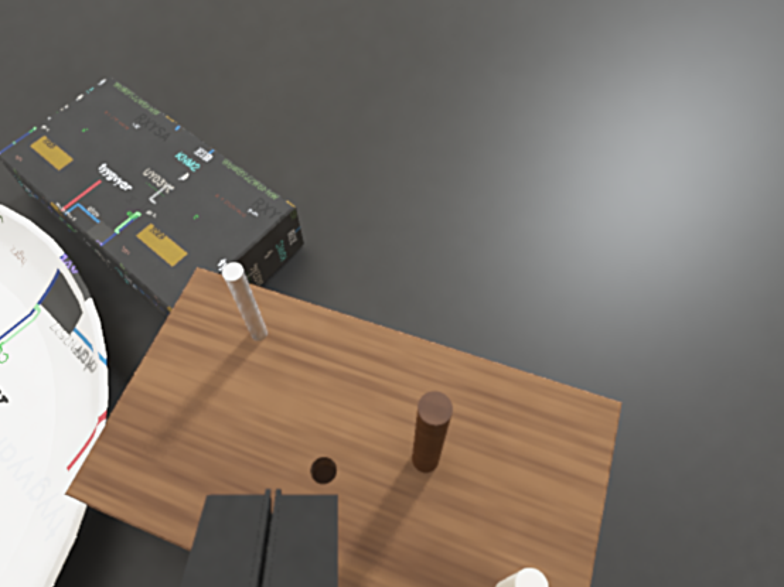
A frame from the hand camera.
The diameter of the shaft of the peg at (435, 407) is 7 millimeters.
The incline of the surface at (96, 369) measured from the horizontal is 43°.
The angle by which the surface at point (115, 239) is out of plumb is 90°.
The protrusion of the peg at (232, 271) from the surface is 36 millimeters.
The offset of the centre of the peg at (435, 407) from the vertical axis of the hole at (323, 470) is 27 millimeters.
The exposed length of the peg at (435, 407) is 42 millimeters.
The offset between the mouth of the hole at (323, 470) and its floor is 10 millimeters.
